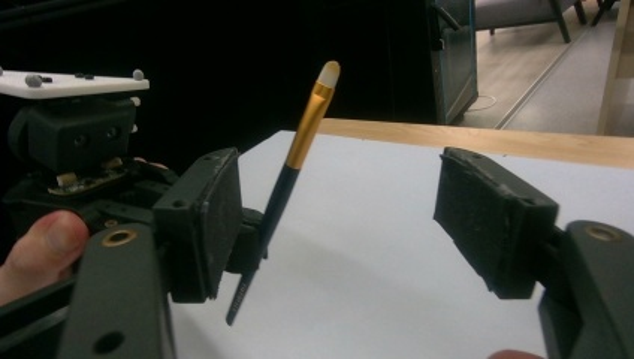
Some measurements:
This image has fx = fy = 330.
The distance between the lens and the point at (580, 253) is 62 mm.
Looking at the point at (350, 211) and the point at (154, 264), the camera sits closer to the point at (154, 264).
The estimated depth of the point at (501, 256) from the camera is 79 mm.
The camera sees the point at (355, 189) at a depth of 395 mm.
